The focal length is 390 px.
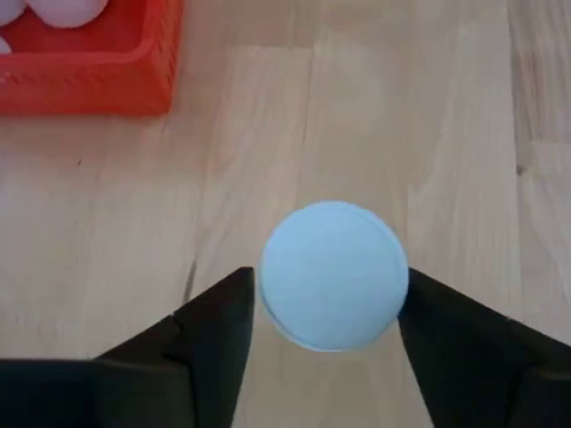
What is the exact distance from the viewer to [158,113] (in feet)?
0.592

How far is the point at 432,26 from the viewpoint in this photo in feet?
0.627

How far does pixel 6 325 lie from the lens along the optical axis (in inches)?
6.40

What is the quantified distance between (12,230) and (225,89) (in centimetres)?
11.9

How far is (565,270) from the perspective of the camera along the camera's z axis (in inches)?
6.14

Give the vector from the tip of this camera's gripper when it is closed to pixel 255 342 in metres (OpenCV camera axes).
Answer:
(-0.020, 0.032, 0.045)

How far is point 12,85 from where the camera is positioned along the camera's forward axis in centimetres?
15.1

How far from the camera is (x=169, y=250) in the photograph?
0.550 ft

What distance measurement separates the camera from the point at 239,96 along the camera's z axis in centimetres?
18.7

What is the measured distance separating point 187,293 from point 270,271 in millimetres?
85

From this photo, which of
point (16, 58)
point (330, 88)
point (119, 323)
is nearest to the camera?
point (16, 58)

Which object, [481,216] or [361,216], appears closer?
[361,216]

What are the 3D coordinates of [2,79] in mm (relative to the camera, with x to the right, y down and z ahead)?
(-109, -52, 145)

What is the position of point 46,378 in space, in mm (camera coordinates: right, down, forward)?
(-22, 15, 34)

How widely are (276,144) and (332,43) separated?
0.061 metres

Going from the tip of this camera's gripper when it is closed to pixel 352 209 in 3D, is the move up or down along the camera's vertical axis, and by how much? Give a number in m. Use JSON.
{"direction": "up", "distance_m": 0.021}

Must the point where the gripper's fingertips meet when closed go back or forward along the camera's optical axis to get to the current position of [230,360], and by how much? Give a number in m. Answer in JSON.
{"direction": "back", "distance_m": 0.029}

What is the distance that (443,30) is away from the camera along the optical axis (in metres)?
0.190

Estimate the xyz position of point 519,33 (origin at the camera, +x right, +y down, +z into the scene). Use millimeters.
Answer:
(113, -87, 187)

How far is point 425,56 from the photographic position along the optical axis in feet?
0.612

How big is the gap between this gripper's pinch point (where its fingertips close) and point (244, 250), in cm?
6.2

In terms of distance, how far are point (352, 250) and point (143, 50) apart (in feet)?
0.334

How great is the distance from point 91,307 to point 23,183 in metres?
0.072

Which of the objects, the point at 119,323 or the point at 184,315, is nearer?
the point at 184,315

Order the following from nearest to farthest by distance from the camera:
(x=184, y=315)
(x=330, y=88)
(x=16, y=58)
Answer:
(x=184, y=315) < (x=16, y=58) < (x=330, y=88)

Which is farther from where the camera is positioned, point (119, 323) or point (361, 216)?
point (119, 323)

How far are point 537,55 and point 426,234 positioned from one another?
0.105 m
